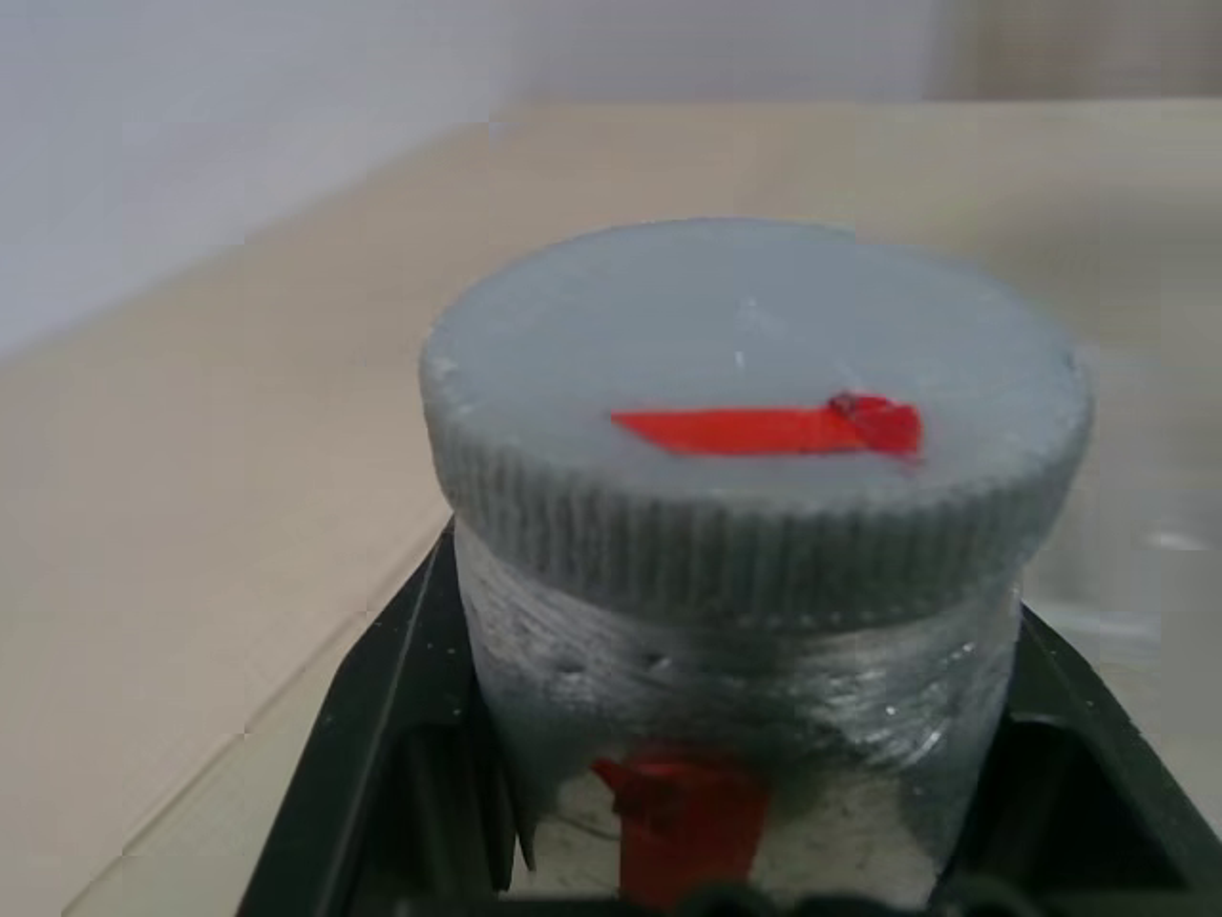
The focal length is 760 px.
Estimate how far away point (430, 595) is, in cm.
7.1
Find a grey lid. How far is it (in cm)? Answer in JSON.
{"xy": [694, 314], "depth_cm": 6.2}
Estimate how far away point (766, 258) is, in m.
0.068
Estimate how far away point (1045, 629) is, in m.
0.070
